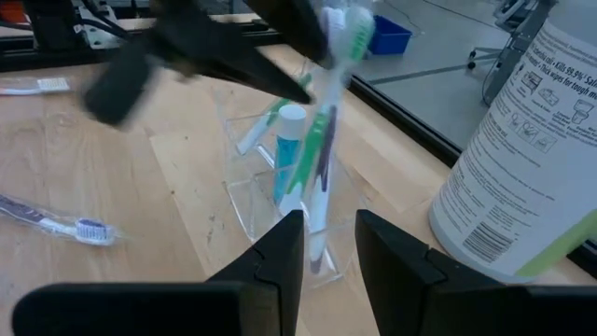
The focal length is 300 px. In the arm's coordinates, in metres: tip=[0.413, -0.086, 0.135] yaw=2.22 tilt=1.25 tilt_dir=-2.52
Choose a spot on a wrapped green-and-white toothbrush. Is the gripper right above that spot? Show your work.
Wrapped green-and-white toothbrush: pixel (322, 141)
Spot straight below the gripper: below the picture
Offset right in the picture ≈ 0.006 m
Offset up in the picture ≈ 0.089 m
Picture right, in the arm's axes = (cos(yaw), sin(yaw)) = (cos(2.22), sin(2.22)) = (-0.605, 0.797)
Picture up, in the arm's axes = (-sin(yaw), cos(yaw)) = (-0.797, -0.605)
Move = offset right × picture right + offset up × picture up = 0.006 × (-0.605, 0.797) + 0.089 × (-0.797, -0.605) = (-0.075, -0.049) m
New position = tip + move = (0.413, -0.086) + (-0.075, -0.049) = (0.338, -0.135) m
Distance to move = √((-0.075)² + (-0.049)²) = 0.090 m
Lined up (within 0.02 m)? 0.090 ≥ 0.02, so no
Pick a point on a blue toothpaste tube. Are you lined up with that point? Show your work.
Blue toothpaste tube: pixel (287, 154)
Spot straight below the gripper: below the picture
Offset right in the picture ≈ -0.016 m
Offset up in the picture ≈ 0.125 m
Picture right, in the arm's axes = (cos(yaw), sin(yaw)) = (cos(2.22), sin(2.22)) = (-0.605, 0.797)
Picture up, in the arm's axes = (-sin(yaw), cos(yaw)) = (-0.797, -0.605)
Move = offset right × picture right + offset up × picture up = -0.016 × (-0.605, 0.797) + 0.125 × (-0.797, -0.605) = (-0.090, -0.088) m
New position = tip + move = (0.413, -0.086) + (-0.090, -0.088) = (0.323, -0.174) m
Distance to move = √((-0.090)² + (-0.088)²) = 0.126 m
Lined up (within 0.02 m)? 0.126 ≥ 0.02, so no
